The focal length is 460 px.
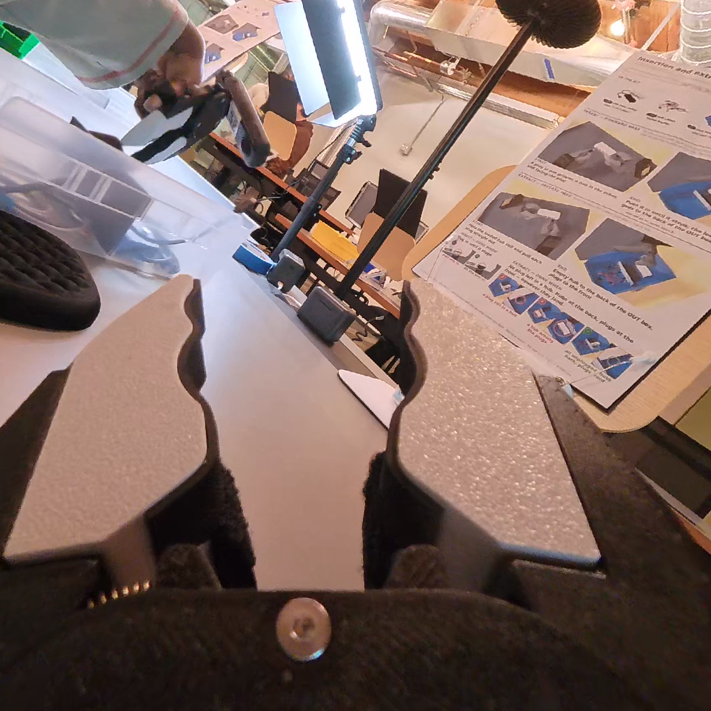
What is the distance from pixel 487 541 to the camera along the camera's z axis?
0.224ft

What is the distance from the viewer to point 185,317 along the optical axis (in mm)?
102

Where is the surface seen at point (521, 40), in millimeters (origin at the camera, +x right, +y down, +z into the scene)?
(589, -1152, 1658)

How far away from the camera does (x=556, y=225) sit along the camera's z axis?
593mm

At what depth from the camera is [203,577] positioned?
0.194ft

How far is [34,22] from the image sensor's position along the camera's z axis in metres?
0.365

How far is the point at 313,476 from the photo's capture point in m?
0.354

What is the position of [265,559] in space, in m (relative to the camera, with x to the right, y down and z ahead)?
(-0.050, 0.104, 0.251)

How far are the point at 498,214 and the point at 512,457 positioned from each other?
0.608 meters

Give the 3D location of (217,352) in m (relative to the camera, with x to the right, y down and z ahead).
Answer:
(-0.130, -0.005, 0.416)

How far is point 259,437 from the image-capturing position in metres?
0.347

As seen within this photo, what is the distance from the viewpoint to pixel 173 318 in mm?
101

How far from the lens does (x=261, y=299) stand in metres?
0.680

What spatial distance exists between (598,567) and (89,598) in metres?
0.065

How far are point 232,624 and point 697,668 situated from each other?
0.051 meters
